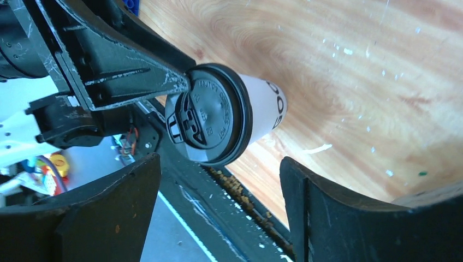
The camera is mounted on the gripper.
Q: In the approach direction, what's the distance between the fingertips and the black lid?
A: 53mm
Q: My fingers vs the black lid: how far apart, left to right?
A: Left by 11mm
